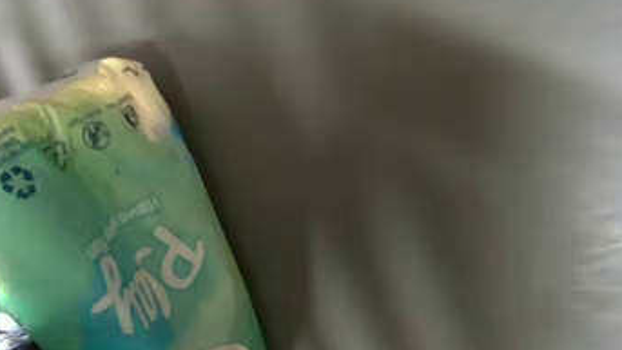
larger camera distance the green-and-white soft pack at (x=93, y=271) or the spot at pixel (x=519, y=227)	the spot at pixel (x=519, y=227)
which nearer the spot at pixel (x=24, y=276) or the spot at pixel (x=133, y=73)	the spot at pixel (x=24, y=276)
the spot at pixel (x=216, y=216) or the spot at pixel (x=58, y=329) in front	the spot at pixel (x=58, y=329)
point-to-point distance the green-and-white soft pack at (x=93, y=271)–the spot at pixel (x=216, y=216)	3 centimeters
